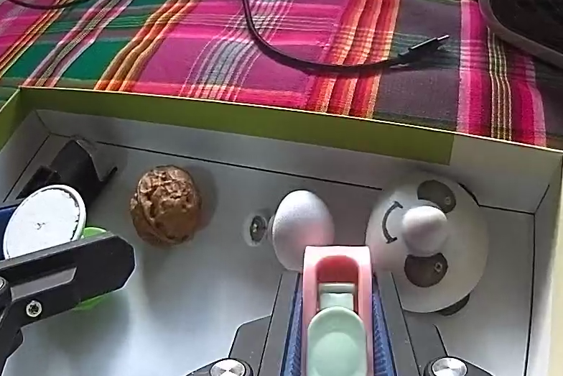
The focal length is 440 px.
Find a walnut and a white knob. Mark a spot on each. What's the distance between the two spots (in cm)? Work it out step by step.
Walnut: at (166, 204), depth ≈ 14.0 cm
White knob: at (303, 221), depth ≈ 13.3 cm
Offset in the image plane ≈ 4.6 cm
Depth offset = 14.0 - 13.3 = 0.7 cm
Total distance = sqrt(offset in the image plane^2 + depth offset^2) = sqrt(4.6^2 + 0.7^2) = 4.7 cm
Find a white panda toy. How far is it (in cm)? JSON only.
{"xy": [436, 246], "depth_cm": 12.5}
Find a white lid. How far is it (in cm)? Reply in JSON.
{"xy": [44, 222], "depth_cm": 11.9}
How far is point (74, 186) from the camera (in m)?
0.162
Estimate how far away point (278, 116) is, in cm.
14.8
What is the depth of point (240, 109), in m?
0.150
